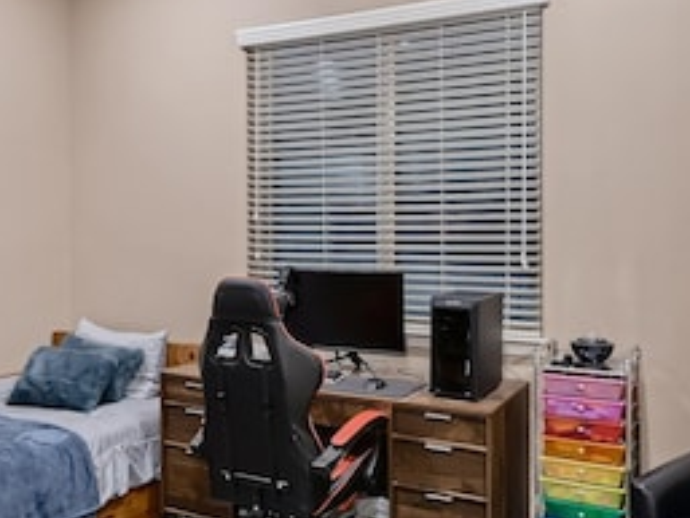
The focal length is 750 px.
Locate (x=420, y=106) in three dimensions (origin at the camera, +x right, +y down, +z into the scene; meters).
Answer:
(0.35, -0.72, 3.55)

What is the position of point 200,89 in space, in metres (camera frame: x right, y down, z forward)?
(-0.80, -0.92, 4.06)

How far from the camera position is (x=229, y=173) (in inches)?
157

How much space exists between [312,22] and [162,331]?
1.85 meters

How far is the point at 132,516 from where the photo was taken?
11.3 ft

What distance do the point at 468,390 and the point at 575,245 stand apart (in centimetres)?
82

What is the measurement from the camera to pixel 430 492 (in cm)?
290

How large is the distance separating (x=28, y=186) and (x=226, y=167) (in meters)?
1.20

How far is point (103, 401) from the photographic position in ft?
11.8

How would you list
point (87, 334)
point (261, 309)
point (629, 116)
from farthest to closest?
1. point (87, 334)
2. point (629, 116)
3. point (261, 309)

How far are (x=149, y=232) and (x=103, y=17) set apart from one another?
4.29ft

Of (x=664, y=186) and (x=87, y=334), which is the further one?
(x=87, y=334)

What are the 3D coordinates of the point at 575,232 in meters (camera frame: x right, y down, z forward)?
(0.97, -0.12, 3.25)

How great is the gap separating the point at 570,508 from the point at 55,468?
1985mm

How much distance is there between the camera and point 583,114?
3.22 m

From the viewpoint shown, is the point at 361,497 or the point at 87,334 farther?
the point at 87,334

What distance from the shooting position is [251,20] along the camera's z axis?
3.91 metres

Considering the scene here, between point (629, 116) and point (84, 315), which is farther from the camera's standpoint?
point (84, 315)

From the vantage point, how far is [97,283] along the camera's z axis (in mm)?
4416

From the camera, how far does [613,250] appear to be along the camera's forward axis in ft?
10.4

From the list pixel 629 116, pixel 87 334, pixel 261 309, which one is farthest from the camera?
pixel 87 334

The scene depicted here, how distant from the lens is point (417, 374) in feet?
11.6

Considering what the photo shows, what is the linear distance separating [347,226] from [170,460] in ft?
4.60
